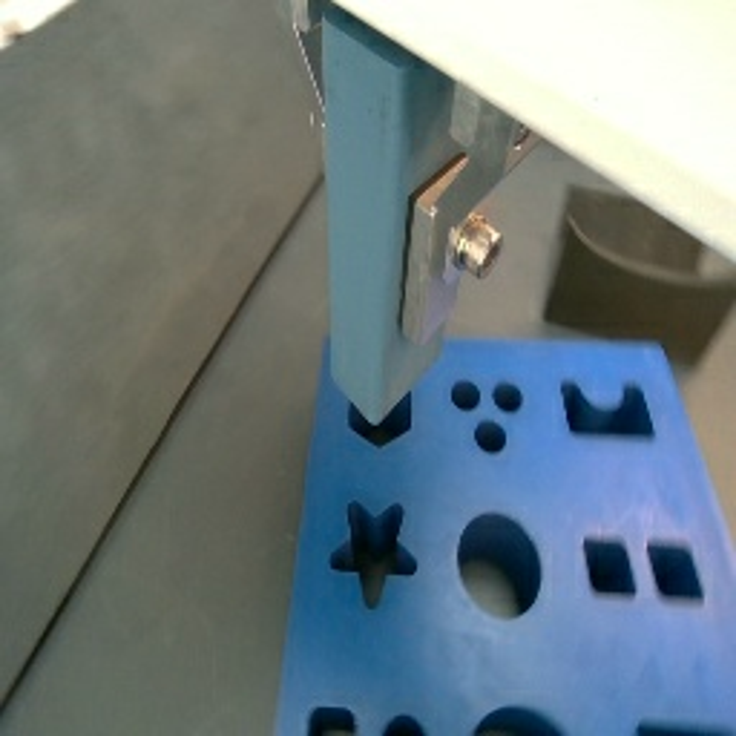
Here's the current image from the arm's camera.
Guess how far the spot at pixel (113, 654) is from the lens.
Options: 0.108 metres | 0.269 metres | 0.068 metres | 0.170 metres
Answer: 0.269 metres
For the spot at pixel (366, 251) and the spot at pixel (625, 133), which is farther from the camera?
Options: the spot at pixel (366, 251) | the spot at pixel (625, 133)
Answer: the spot at pixel (366, 251)
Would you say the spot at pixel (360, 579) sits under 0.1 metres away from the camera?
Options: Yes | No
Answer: No
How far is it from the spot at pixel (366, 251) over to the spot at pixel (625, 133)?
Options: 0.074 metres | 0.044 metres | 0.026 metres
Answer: 0.074 metres
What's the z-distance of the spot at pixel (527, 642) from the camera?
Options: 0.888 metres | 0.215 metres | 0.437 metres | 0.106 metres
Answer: 0.215 metres
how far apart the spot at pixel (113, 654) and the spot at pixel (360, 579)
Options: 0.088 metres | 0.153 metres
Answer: 0.153 metres
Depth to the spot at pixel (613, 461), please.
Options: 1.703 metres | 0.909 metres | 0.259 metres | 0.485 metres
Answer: 0.259 metres
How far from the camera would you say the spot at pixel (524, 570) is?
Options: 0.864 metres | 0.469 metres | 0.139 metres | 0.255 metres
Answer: 0.255 metres
